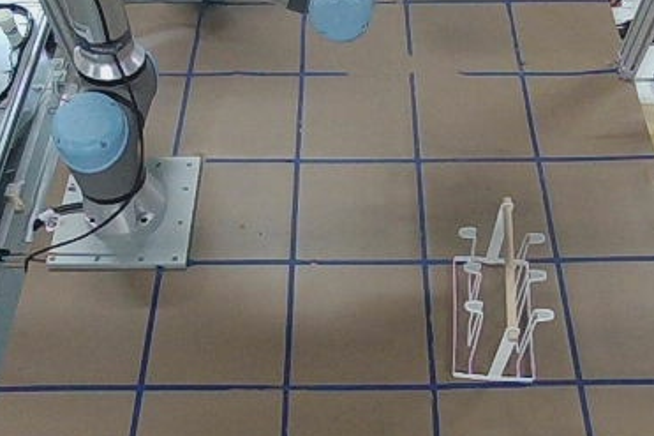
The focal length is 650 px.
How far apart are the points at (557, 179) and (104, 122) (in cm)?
82.7
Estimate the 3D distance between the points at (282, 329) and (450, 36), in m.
0.812
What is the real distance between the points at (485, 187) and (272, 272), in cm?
44.5
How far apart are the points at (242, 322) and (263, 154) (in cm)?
37.8
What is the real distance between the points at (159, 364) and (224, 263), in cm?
21.6
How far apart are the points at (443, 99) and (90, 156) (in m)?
0.728
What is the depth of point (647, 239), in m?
1.195
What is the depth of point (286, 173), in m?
1.278
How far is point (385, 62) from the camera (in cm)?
144.0
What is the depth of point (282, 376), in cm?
107.0
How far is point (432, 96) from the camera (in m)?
1.391
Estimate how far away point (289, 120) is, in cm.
135.0
